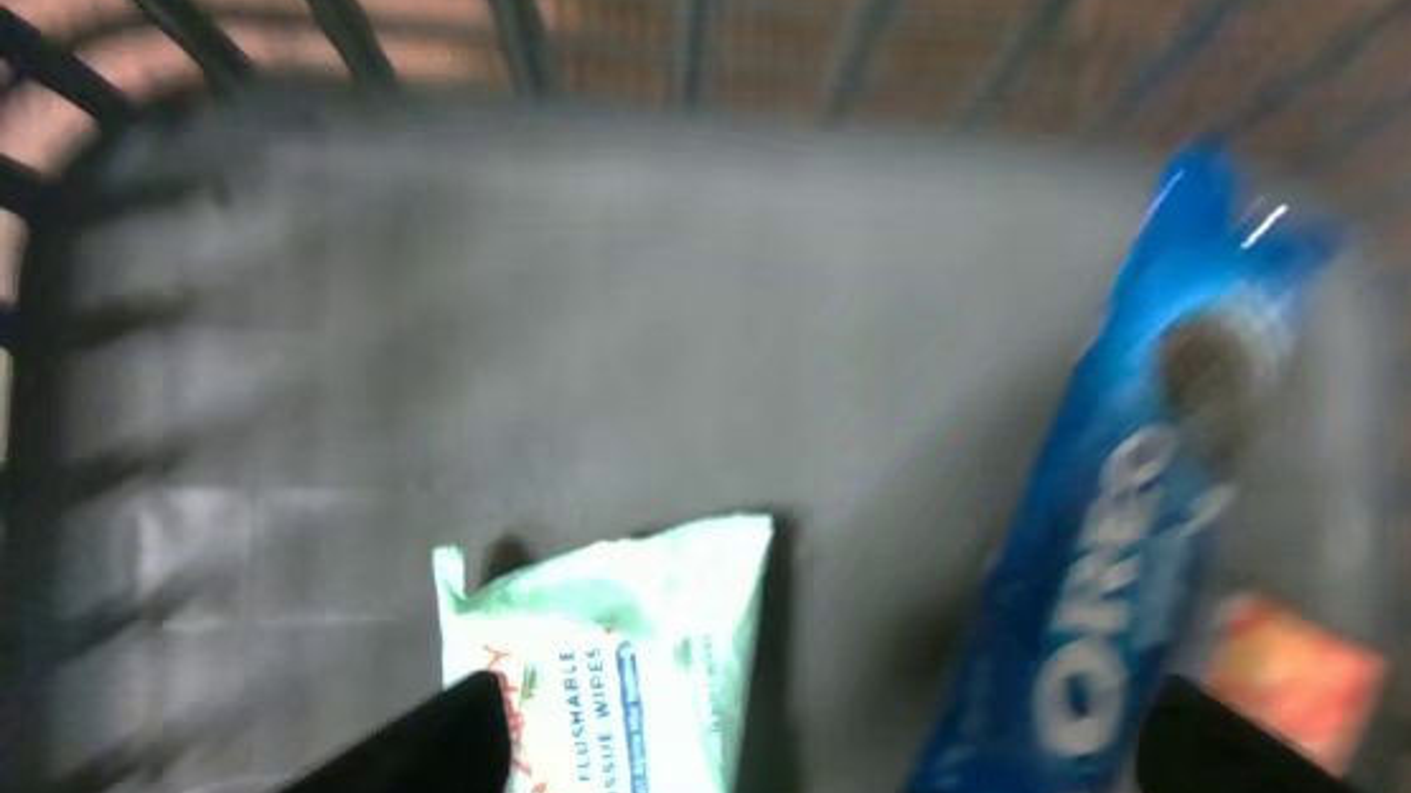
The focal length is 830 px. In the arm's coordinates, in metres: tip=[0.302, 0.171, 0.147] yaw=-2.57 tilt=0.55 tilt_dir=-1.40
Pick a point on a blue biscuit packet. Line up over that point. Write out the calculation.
Blue biscuit packet: pixel (1094, 578)
Going straight down, the gripper lands at: (711, 590)
Gap right in the picture ≈ 0.099 m
Gap up in the picture ≈ 0.002 m
Picture right, in the arm's axes = (cos(yaw), sin(yaw)) = (cos(-2.57), sin(-2.57)) = (-0.841, -0.541)
Picture up, in the arm's axes = (-sin(yaw), cos(yaw)) = (0.541, -0.841)
Move = gap right × picture right + gap up × picture up = 0.099 × (-0.841, -0.541) + 0.002 × (0.541, -0.841) = (-0.082, -0.055) m
New position = tip + move = (0.302, 0.171) + (-0.082, -0.055) = (0.220, 0.116) m
Distance to move = √((-0.082)² + (-0.055)²) = 0.099 m
Lined up already (within 0.02 m)? 0.099 ≥ 0.02, so no
